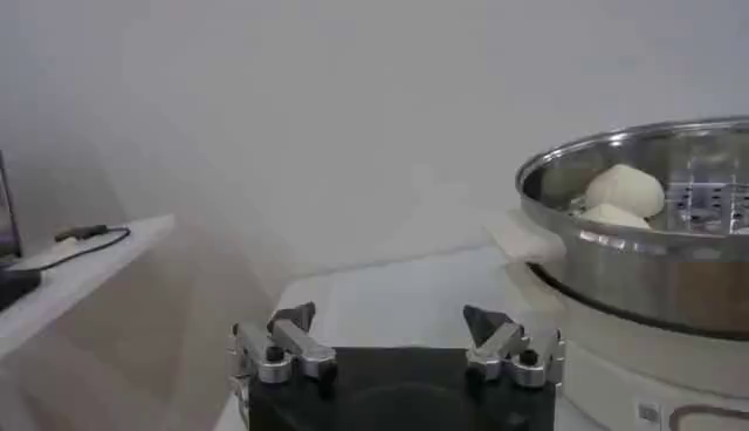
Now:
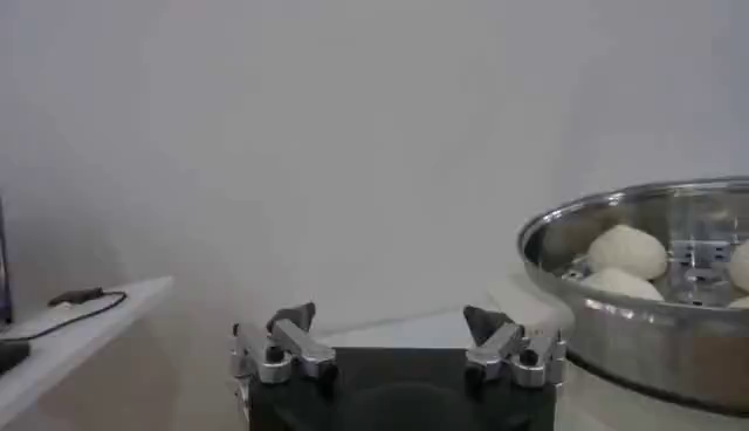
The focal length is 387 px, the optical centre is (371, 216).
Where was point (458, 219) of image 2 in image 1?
[458, 161]
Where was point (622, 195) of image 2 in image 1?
[624, 135]
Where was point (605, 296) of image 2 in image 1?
[600, 227]
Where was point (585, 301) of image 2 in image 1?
[579, 233]
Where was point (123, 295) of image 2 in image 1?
[127, 231]
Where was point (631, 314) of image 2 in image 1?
[623, 244]
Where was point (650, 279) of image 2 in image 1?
[646, 217]
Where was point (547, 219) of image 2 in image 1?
[547, 158]
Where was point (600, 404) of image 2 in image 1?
[586, 331]
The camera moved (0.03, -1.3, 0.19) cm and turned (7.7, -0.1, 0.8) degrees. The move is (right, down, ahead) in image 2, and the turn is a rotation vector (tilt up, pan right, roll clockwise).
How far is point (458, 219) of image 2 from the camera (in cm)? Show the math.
Match in image 1: (458, 161)
Lens distortion: small
With the camera's turn undone = (458, 161) rotated by (-7.7, 0.1, -0.8) degrees = (457, 212)
Disparity in y = 212 - 219 = -7 px, too small to triangulate
Estimated depth ~ 68.1 cm
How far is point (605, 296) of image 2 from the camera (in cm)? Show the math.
Match in image 1: (600, 227)
Lens distortion: small
With the camera's turn undone = (600, 227) rotated by (-7.7, 0.1, -0.8) degrees = (604, 276)
Disparity in y = 276 - 296 = -20 px
Pixels from centre = 276 - 216 = 60 px
Depth = (focal length * move down - pixels from centre * move ahead) / disparity = (387 * (-1.3) - 60 * 0.19) / (-20) = (-503.1 - 11.4) / (-20) = -514.5 / (-20) = 25.7 cm
